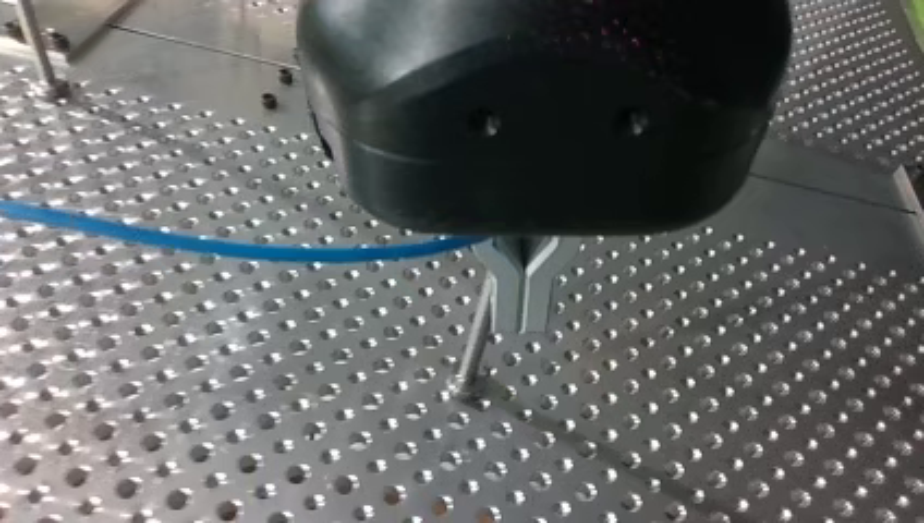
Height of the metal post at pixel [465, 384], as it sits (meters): 0.06
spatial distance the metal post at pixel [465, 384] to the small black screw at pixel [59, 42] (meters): 0.35
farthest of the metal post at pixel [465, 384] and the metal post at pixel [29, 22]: metal post at pixel [29, 22]
